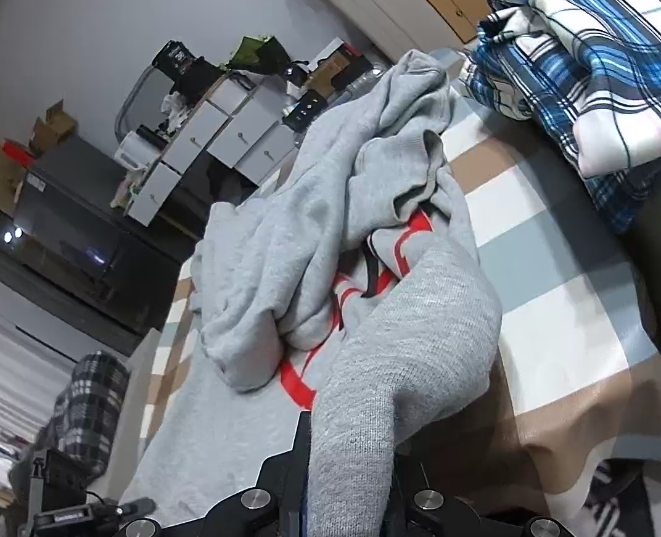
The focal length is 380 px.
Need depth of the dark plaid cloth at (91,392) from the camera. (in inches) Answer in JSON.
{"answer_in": 20.4}

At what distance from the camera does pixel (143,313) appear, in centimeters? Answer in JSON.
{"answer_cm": 237.7}

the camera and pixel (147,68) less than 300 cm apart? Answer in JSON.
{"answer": true}

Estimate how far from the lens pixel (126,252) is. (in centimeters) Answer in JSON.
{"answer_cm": 199.0}

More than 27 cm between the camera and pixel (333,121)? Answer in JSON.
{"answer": true}

